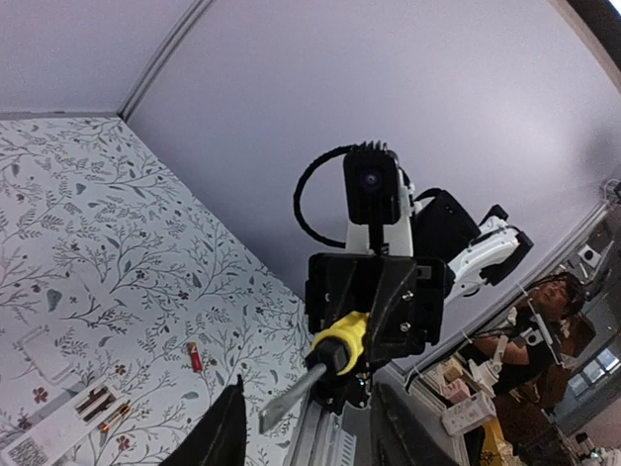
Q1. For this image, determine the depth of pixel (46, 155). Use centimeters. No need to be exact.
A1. 44

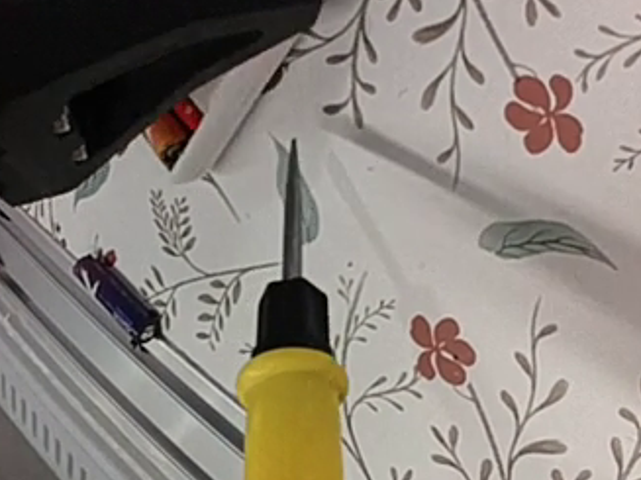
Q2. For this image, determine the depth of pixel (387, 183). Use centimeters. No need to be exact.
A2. 16

